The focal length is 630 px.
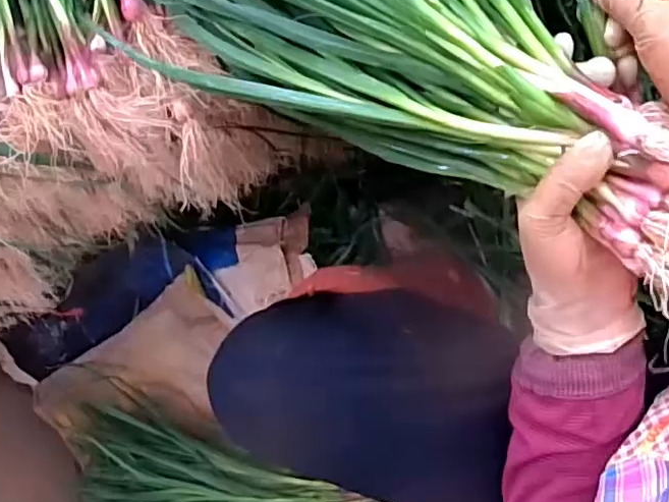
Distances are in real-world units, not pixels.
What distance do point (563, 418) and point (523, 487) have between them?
0.07 metres

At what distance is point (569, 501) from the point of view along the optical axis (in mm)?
360

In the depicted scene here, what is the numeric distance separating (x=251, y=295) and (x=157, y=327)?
146 millimetres

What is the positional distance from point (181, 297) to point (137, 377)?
151mm

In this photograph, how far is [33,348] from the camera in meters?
0.88

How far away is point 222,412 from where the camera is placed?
0.43 m

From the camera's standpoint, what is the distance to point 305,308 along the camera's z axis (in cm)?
48.6

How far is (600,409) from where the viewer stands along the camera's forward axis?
337mm

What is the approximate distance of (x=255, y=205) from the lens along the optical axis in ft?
2.47

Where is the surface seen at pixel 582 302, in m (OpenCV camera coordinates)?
(0.137, 0.031, 0.332)

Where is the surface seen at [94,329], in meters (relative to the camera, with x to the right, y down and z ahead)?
(-0.346, 0.116, 0.839)

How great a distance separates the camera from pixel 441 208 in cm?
73.8

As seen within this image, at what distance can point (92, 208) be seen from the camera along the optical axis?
23.63 inches

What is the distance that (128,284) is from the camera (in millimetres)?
787

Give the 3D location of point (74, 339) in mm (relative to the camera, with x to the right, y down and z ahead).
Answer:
(-386, 135, 855)
